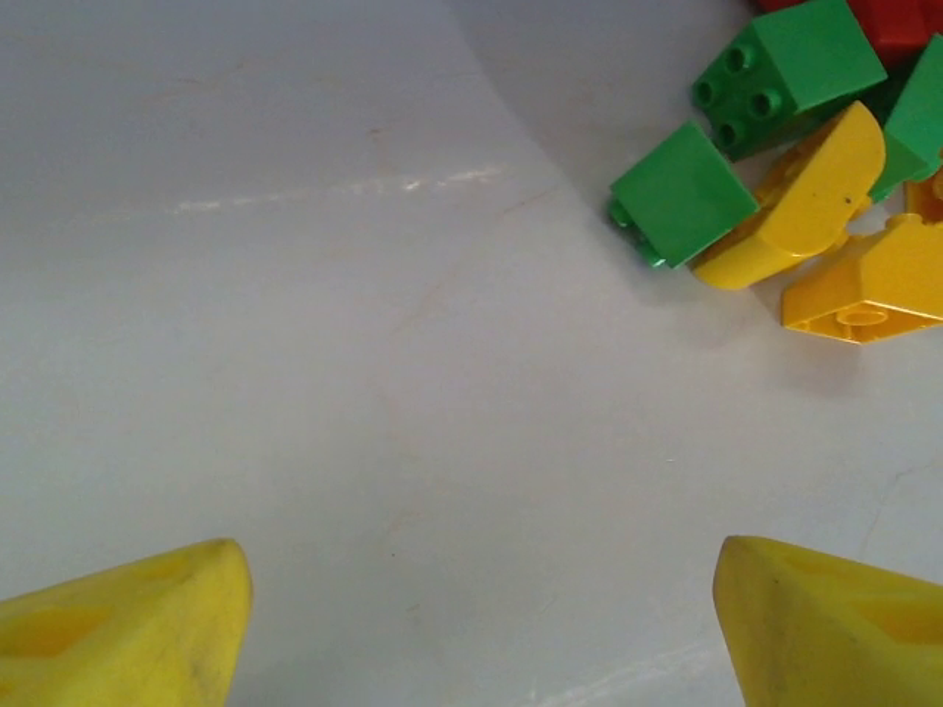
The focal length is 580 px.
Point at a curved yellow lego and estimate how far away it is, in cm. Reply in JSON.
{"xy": [817, 187], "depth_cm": 16.3}
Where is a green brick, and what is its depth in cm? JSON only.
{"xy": [803, 59], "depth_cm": 17.2}
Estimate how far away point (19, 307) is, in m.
0.141
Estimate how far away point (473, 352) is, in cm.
16.4
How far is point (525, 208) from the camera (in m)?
0.177
